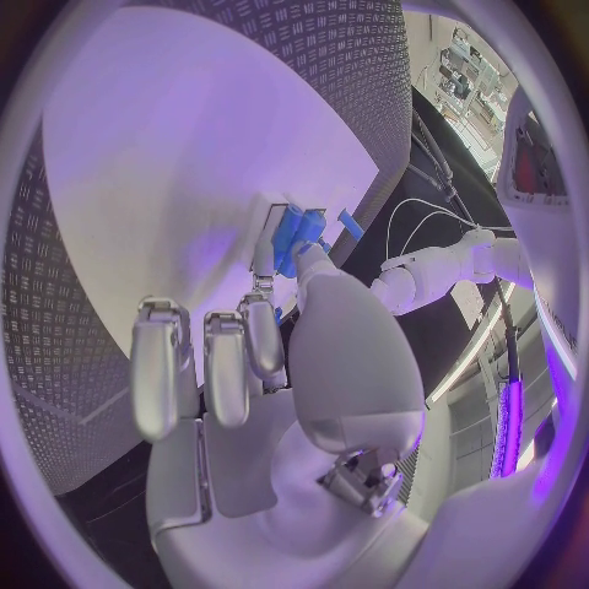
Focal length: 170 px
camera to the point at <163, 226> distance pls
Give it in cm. Roughly 7.2 cm from the viewpoint.
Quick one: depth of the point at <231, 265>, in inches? Close to 5.5 in.
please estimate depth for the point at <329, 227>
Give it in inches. Maybe 10.1 in.
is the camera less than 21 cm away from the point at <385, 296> nope
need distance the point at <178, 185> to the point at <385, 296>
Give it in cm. 37.9 cm
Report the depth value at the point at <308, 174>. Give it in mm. Close to 135 mm.
